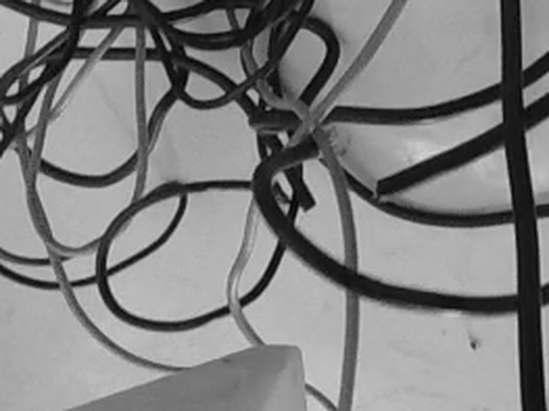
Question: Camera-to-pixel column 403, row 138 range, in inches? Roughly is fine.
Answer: approx. 6 in

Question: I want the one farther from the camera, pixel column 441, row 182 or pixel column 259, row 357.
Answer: pixel column 441, row 182

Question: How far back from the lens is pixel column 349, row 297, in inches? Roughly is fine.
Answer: approx. 7 in

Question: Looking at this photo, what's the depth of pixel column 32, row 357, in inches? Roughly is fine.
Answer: approx. 12 in

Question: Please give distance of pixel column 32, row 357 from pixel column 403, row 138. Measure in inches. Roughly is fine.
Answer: approx. 7 in

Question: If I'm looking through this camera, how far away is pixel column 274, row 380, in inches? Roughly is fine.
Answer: approx. 3 in

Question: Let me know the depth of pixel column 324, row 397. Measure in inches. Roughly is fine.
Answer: approx. 8 in

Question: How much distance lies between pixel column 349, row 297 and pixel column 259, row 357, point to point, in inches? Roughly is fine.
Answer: approx. 4 in

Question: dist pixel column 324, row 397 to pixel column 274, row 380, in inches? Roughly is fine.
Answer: approx. 5 in

